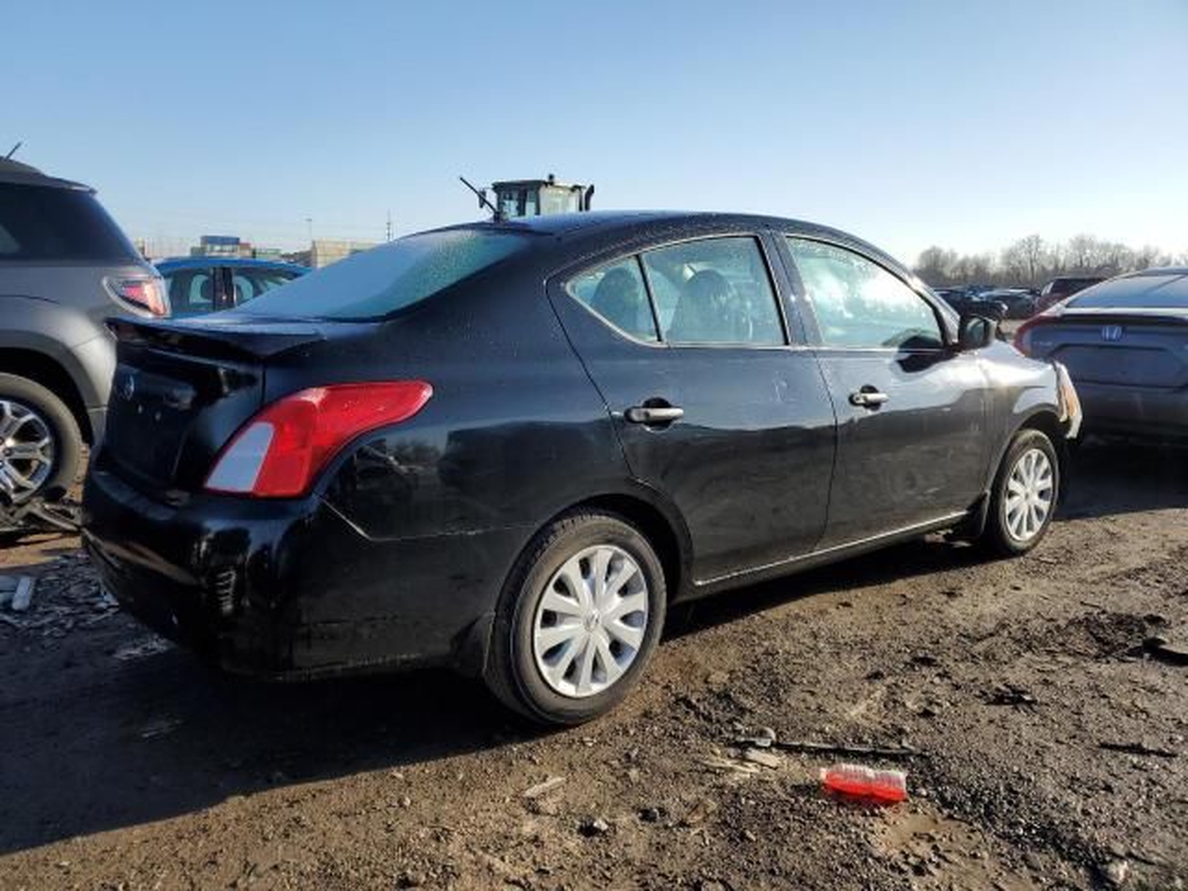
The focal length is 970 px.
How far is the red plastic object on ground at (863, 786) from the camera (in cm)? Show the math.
Edges: (819, 778), (906, 788)
Physical size ~ 25.0 cm
Apparent size = sqrt((906 - 819)**2 + (788 - 778)**2) = 88 px
Depth = focal length * physical size / apparent size = 970 * 25.0 / 88 = 275.6 cm
